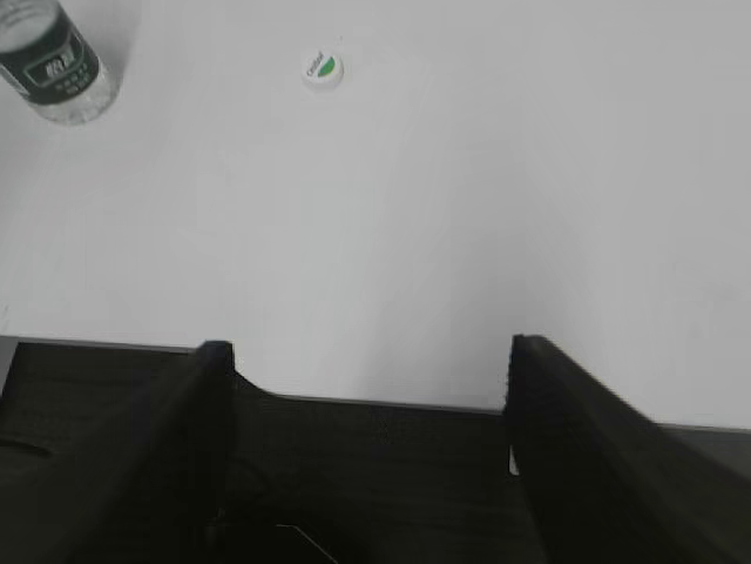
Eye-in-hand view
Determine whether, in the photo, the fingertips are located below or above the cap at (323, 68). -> below
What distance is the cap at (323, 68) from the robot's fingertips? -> 13.8 inches
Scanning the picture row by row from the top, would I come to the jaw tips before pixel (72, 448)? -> yes
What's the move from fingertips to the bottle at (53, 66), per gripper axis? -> left 8.0 inches, up 1.2 inches, forward 12.1 inches
